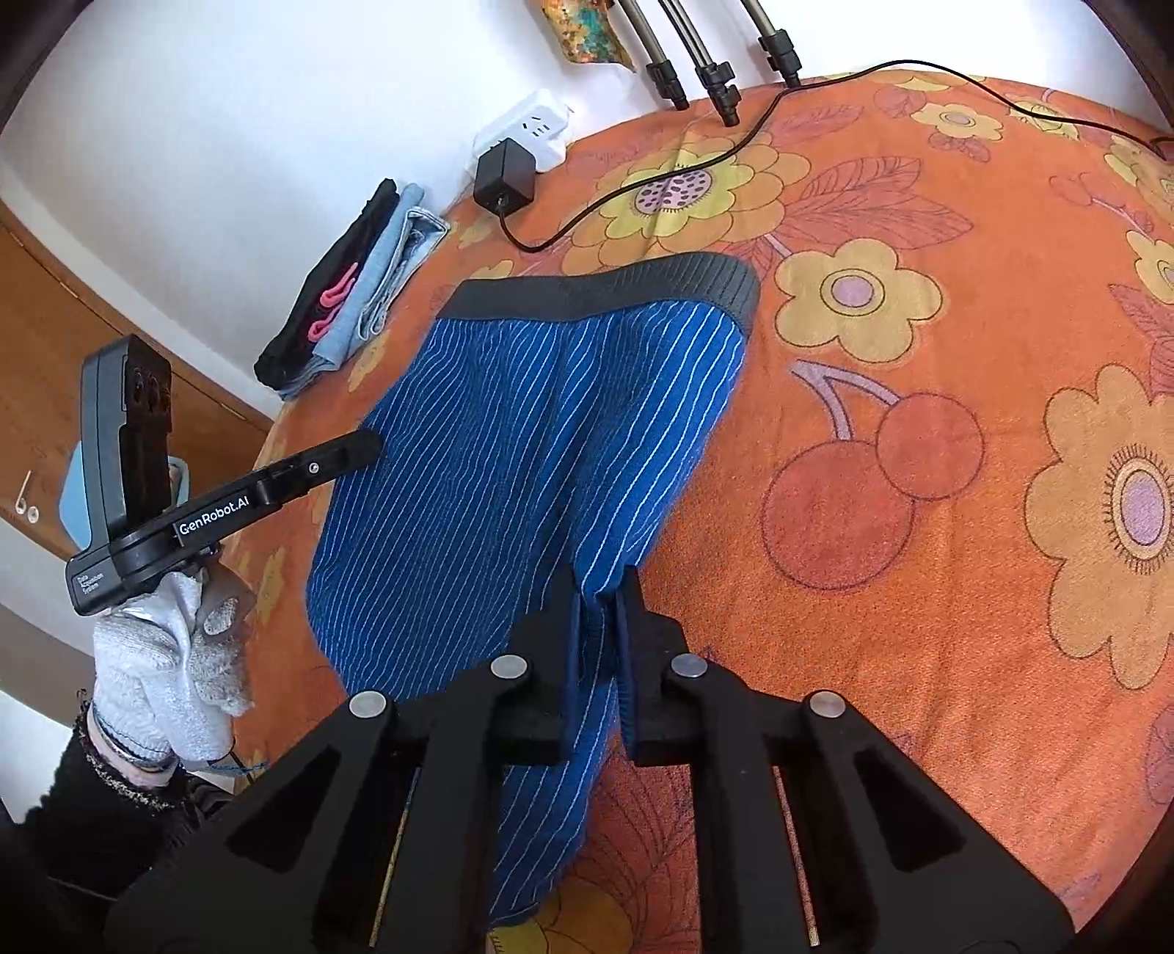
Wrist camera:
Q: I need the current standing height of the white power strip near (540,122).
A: About 7.3 cm
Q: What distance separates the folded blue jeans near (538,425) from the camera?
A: About 18.1 cm
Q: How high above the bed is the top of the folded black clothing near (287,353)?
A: About 7.5 cm
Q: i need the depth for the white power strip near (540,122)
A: About 32.1 cm
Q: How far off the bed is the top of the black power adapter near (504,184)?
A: About 5.3 cm
